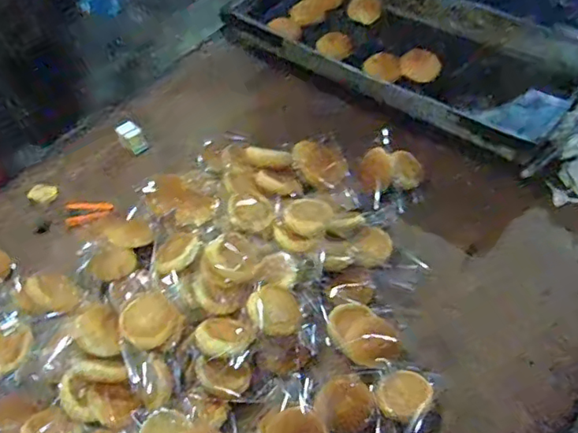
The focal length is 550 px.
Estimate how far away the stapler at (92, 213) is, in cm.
118.6
